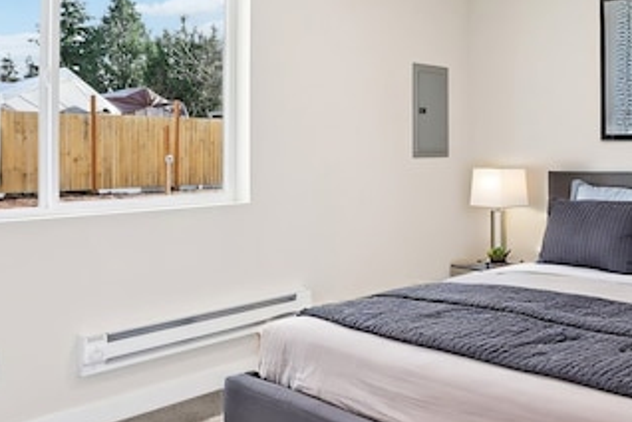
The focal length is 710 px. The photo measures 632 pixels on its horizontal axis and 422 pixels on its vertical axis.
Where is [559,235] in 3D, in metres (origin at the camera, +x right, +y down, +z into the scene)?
(1.30, 0.14, 3.66)

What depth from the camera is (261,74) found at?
3.76 meters

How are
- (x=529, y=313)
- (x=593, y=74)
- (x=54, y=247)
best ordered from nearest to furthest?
(x=529, y=313) → (x=54, y=247) → (x=593, y=74)

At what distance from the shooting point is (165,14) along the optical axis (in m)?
3.58

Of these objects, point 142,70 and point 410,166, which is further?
point 410,166

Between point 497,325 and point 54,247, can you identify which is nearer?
point 497,325

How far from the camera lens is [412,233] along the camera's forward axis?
4614 millimetres

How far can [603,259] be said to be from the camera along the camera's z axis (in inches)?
136

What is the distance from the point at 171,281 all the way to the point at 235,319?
0.39 metres

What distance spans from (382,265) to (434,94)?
122 centimetres

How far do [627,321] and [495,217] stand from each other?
2390 millimetres

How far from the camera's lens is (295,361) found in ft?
8.68

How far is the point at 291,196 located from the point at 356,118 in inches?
26.4

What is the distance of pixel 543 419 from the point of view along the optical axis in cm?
187

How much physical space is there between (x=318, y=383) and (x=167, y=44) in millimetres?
1933

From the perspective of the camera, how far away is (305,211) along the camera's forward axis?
4.02m

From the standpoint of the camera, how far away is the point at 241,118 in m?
3.77

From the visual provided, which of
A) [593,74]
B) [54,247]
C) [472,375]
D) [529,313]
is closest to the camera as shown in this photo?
[472,375]

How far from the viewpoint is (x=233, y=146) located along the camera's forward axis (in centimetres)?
382

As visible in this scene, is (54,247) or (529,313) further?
(54,247)

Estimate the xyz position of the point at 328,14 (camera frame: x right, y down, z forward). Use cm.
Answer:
(8, -114, 405)

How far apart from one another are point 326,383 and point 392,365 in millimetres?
302

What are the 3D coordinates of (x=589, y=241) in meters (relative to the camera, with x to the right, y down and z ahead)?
(1.41, 0.16, 3.51)
